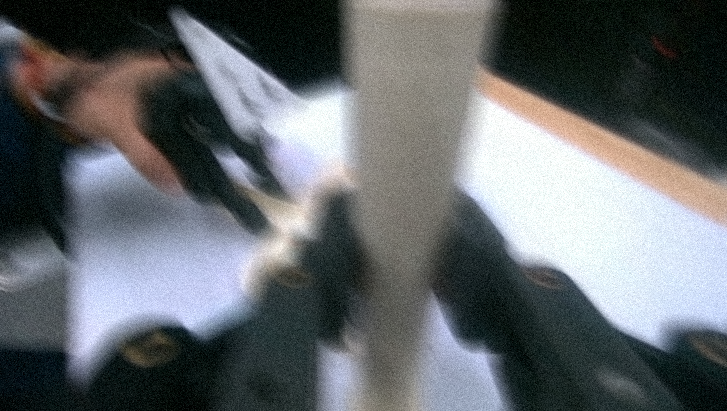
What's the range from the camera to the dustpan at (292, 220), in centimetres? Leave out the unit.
32.9

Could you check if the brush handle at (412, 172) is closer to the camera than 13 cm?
yes

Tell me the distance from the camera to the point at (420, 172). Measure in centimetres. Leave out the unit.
7.1

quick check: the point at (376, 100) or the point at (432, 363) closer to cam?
point at (376, 100)

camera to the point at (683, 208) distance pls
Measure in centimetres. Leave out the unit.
34.3

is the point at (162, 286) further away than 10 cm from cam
yes

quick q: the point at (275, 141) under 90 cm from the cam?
yes

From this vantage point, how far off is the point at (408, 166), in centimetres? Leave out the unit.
7.0

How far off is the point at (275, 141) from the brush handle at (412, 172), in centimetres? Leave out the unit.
38.2

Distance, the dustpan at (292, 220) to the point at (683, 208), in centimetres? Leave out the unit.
35.9

